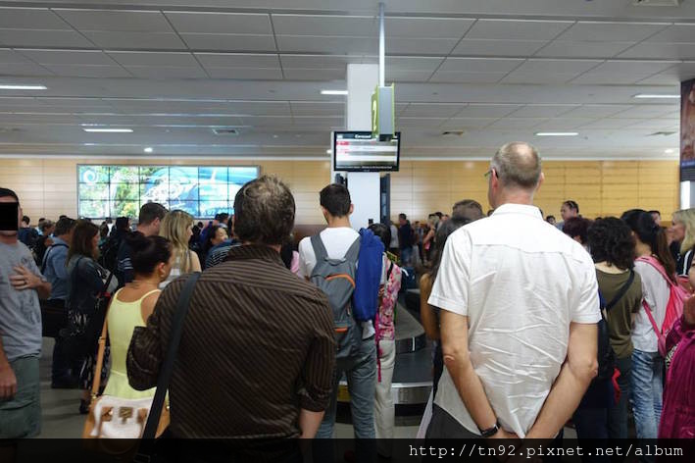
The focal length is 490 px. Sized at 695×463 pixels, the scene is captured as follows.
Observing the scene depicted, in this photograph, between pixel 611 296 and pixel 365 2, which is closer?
pixel 611 296

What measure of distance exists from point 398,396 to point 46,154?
18.5 metres

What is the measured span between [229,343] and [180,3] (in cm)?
446

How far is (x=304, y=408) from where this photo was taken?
1506mm

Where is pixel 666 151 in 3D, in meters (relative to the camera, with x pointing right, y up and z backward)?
(11.65, 2.92, -17.95)

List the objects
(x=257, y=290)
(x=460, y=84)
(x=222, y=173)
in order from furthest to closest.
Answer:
(x=222, y=173)
(x=460, y=84)
(x=257, y=290)

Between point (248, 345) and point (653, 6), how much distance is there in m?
5.40

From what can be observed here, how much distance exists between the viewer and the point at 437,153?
18516mm

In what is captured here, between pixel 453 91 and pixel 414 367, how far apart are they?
5.20 metres

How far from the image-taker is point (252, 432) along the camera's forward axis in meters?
1.42

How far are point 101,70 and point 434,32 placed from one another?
15.9 ft

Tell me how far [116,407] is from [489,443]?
1595mm

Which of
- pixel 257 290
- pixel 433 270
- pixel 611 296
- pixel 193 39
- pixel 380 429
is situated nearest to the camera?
pixel 257 290

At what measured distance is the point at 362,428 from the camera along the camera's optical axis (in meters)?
3.03

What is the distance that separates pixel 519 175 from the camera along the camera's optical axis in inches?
67.3

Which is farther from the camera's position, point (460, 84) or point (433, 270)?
point (460, 84)

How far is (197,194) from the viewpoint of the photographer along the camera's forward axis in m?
18.7

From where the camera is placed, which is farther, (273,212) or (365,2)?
(365,2)

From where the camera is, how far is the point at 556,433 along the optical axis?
5.46 ft

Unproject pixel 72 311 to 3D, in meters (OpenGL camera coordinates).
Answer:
(-2.44, -0.71, -4.35)

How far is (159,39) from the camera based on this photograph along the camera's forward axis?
588cm

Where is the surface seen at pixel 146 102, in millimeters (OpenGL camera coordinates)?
(-3857, 2474, -9422)

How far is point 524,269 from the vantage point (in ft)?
5.34
